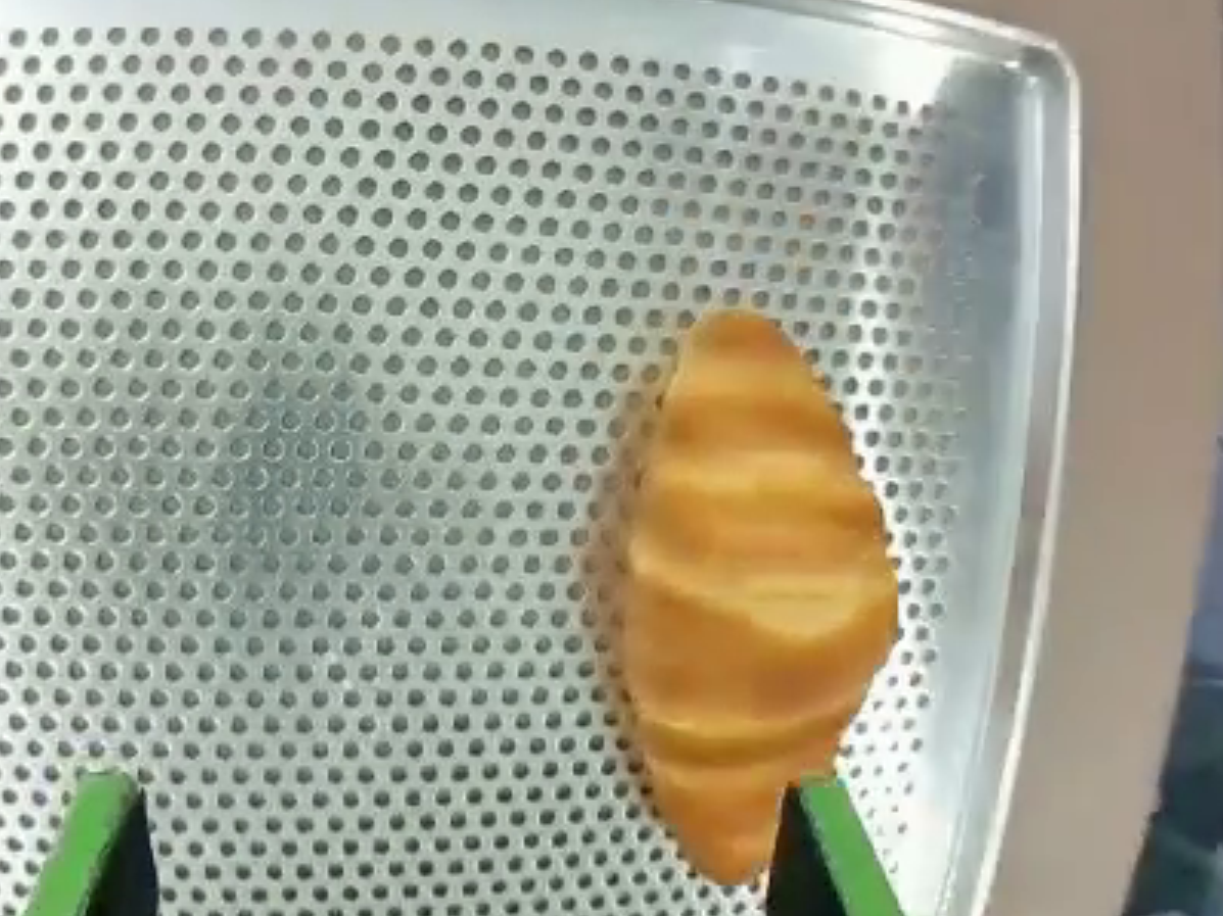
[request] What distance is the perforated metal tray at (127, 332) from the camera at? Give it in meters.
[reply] Approximately 0.251 meters.
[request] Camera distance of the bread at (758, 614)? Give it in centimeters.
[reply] About 23.6 centimeters from the camera.
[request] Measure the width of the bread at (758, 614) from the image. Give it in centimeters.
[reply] Just about 6.4 centimeters.
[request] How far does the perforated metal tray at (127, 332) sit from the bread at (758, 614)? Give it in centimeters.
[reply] The distance is about 15.8 centimeters.
